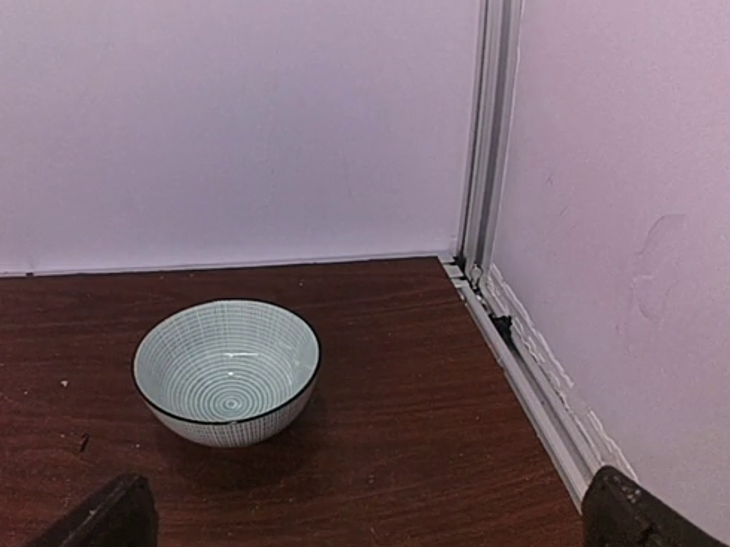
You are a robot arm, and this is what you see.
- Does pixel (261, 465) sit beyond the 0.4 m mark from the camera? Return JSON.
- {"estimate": false}
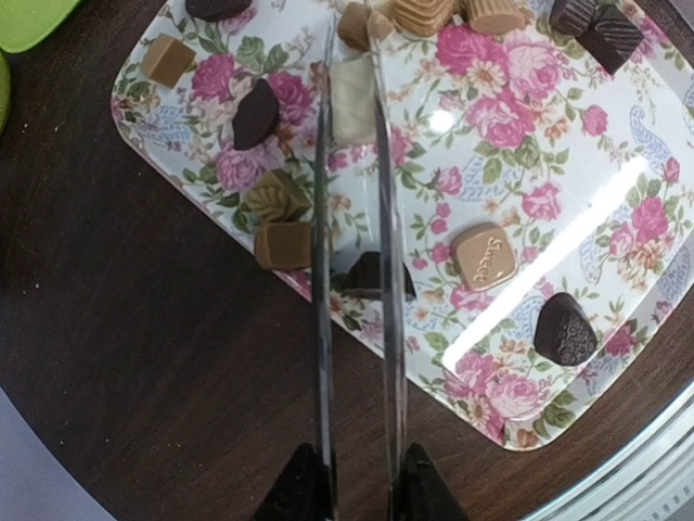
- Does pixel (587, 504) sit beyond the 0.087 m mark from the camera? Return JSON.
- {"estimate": true}
